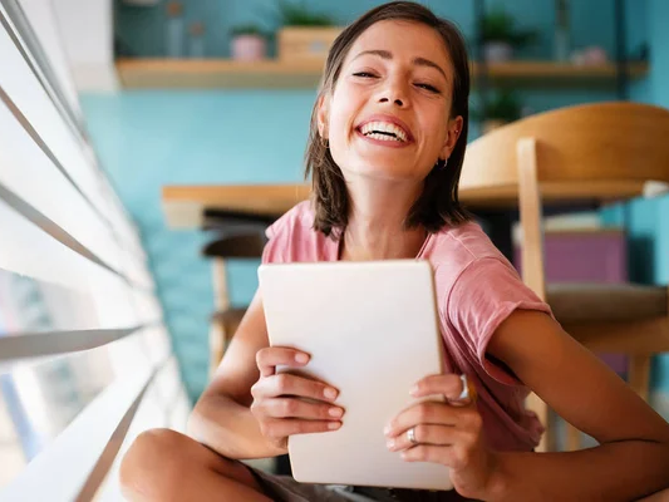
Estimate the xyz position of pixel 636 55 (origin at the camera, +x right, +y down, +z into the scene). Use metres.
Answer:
(1.46, -0.94, 3.58)

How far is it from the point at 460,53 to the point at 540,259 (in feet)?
1.49

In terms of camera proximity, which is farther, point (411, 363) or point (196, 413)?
point (196, 413)

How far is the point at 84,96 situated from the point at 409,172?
3.09 meters

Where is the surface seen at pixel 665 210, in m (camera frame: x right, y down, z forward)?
(1.40, -0.17, 3.13)

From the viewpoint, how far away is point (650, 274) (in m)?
3.38

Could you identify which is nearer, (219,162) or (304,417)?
(304,417)

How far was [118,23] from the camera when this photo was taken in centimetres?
365

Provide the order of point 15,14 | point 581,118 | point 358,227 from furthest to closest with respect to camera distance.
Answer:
point 581,118, point 358,227, point 15,14

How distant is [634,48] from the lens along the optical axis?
3.70 meters

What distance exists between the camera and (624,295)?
134 cm

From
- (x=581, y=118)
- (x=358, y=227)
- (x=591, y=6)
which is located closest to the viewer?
(x=358, y=227)

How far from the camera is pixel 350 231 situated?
1.03 metres

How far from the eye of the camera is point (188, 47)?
146 inches

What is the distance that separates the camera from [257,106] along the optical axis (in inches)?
148

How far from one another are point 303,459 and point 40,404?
0.28 metres

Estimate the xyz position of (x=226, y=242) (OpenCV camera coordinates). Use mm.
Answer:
(-296, -22, 2043)

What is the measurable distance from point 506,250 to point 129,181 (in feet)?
7.11

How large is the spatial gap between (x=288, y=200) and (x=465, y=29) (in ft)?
7.64

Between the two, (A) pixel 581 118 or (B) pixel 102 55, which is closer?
(A) pixel 581 118

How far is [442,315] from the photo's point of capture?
2.72 feet

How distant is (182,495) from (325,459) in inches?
7.1

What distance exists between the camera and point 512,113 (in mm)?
3528
